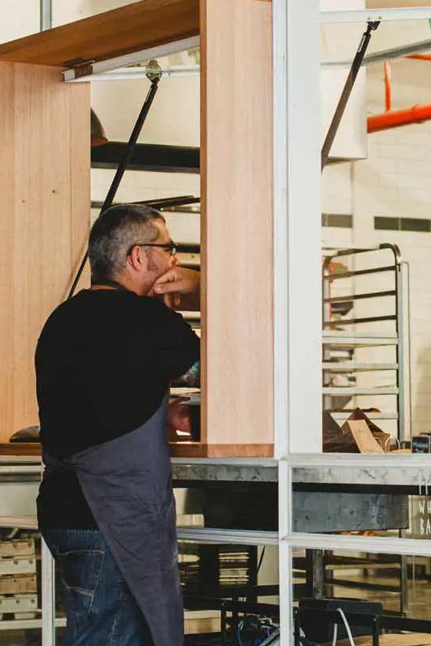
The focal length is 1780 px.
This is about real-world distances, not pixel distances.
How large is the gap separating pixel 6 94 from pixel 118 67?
1.22 feet

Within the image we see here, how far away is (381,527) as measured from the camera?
4349mm

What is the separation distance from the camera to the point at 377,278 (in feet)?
19.4

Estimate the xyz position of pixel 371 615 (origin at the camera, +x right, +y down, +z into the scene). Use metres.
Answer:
(0.39, 0.74, 4.48)

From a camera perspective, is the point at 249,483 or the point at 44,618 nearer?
the point at 249,483

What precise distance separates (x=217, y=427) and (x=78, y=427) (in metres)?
0.36

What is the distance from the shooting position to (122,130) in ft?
18.6

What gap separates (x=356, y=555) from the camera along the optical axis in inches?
175

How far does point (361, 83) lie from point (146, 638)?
1727mm

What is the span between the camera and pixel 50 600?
5.77 m

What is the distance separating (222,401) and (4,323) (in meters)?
1.27

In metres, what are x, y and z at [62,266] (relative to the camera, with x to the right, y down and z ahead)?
(-0.50, -0.19, 5.79)

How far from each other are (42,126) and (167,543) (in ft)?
5.47

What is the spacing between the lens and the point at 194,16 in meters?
5.04

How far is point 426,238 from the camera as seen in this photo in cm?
1325

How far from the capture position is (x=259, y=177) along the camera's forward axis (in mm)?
4760

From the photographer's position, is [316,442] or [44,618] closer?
[316,442]

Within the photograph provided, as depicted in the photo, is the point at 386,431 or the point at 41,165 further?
the point at 41,165

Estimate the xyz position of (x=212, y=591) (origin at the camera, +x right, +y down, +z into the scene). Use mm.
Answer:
(-8, 756, 5019)

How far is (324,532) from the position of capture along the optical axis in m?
4.54

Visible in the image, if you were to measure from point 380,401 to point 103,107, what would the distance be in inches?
53.3
